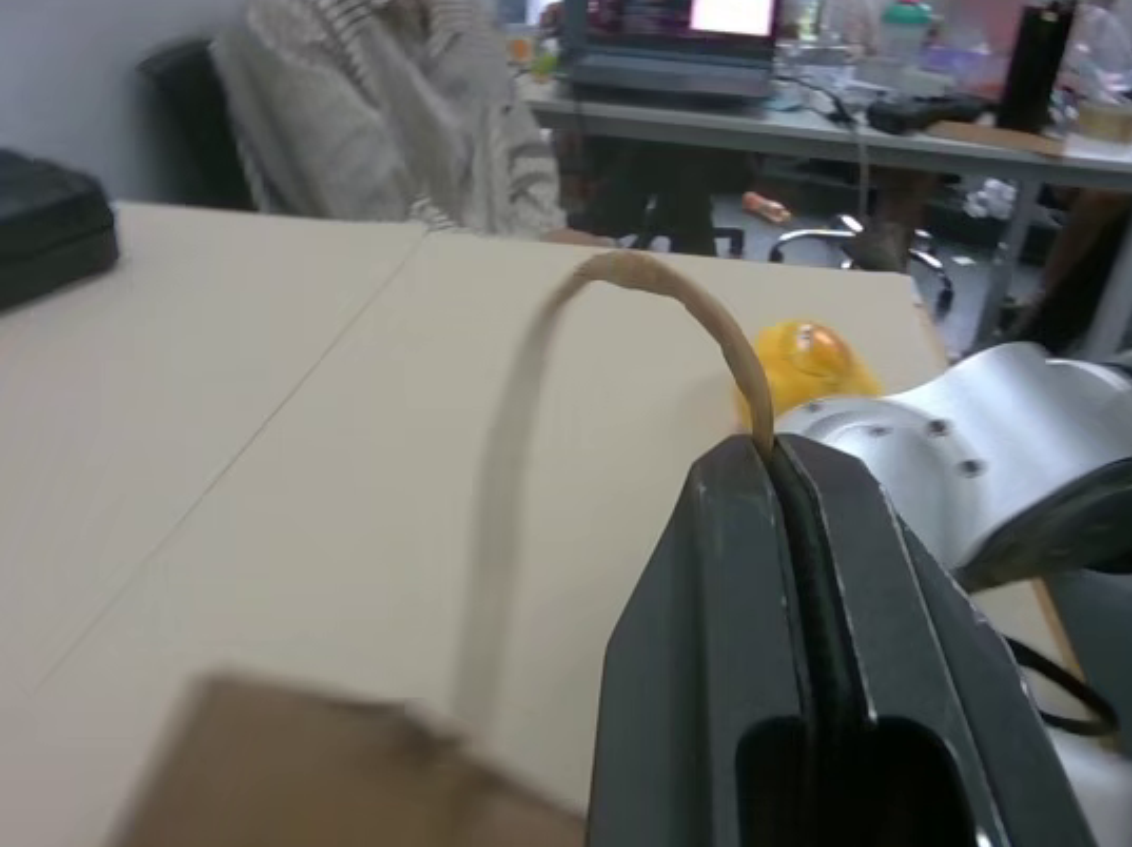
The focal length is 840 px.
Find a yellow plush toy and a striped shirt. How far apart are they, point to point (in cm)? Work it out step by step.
Yellow plush toy: at (808, 361), depth ≈ 46.8 cm
Striped shirt: at (376, 110), depth ≈ 87.4 cm
Difference across the image ≈ 48.1 cm
Depth difference = 87.4 - 46.8 = 40.6 cm
Distance = √(difference across the image² + depth difference²) = √(48.1² + 40.6²) = 62.9 cm
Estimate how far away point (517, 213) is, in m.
1.03
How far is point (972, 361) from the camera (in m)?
0.25
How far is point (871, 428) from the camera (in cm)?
21.8
